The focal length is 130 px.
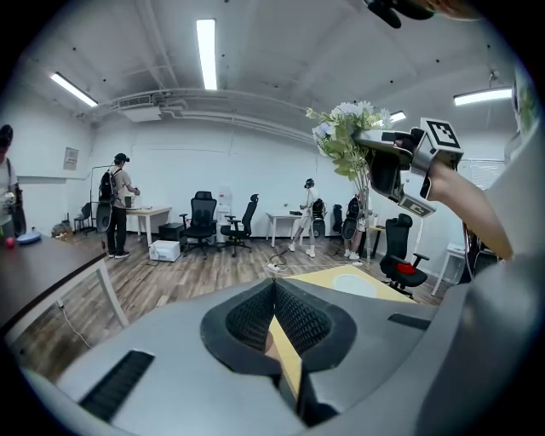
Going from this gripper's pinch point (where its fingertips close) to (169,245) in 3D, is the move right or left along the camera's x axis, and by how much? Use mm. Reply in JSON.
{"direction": "left", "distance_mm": 1848}

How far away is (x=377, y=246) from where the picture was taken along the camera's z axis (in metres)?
3.147

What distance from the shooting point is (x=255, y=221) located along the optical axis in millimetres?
3591

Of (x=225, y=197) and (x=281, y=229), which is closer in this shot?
(x=225, y=197)

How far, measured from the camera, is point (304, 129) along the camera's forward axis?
3463 millimetres

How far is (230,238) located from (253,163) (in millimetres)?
2070

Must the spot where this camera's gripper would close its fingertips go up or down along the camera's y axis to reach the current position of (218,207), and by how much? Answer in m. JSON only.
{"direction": "up", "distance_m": 0.278}

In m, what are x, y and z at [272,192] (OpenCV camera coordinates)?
(-0.064, -0.705, 3.632)

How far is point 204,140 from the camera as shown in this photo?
9.348ft

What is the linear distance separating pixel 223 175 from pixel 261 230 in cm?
182.7

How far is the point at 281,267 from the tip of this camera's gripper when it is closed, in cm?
226.8

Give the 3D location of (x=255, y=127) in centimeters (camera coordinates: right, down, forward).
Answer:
(-47.6, -221.3, 280.3)

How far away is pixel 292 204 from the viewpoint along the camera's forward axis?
390.4 cm

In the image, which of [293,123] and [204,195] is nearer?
[204,195]

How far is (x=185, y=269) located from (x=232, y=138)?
3265mm

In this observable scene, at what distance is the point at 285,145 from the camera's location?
3.595 meters

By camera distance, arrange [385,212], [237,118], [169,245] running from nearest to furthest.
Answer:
[169,245] → [237,118] → [385,212]

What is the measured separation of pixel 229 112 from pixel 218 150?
3.496 feet

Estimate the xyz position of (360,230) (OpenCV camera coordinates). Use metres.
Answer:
(2.028, 0.322, 2.703)

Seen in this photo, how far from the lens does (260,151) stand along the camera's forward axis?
3.376 meters

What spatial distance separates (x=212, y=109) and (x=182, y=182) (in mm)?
2079

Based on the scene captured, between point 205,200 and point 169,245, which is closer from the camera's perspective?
point 169,245

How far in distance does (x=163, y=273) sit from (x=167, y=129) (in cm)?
353.5

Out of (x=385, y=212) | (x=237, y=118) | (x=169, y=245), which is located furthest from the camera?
(x=385, y=212)

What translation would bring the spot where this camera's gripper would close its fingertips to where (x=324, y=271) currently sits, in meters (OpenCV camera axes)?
(0.286, 0.265, 0.581)

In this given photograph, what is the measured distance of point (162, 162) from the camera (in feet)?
8.397

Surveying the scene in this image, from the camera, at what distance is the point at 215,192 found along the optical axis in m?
3.133
